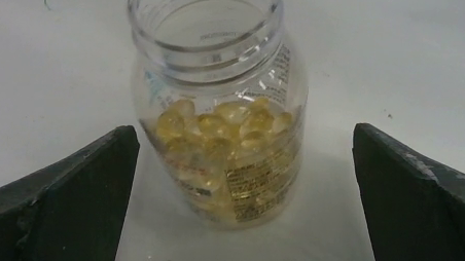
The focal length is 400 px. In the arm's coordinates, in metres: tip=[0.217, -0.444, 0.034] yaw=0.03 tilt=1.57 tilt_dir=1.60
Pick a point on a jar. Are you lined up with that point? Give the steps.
Jar: pixel (219, 84)
Spot straight below the gripper: (247, 161)
Error right in the picture ≈ -0.001 m
Error up in the picture ≈ -0.023 m (measured in the arm's xy plane; from this camera angle, the point appears above the landing spot)
Picture right, in the arm's axes = (cos(yaw), sin(yaw)) = (cos(0.03), sin(0.03)) = (1.000, 0.030)
Picture up, in the arm's axes = (-sin(yaw), cos(yaw)) = (-0.030, 1.000)
Move = error right · picture right + error up · picture up = -0.001 · (1.000, 0.030) + (-0.023) · (-0.030, 1.000) = (0.000, -0.023) m
Goal = tip + move = (0.217, -0.444) + (0.000, -0.023) = (0.217, -0.467) m
Length of the move = √(0.000² + (-0.023)²) = 0.023 m
Lined up (within 0.02 m)? 0.023 ≥ 0.02, so no
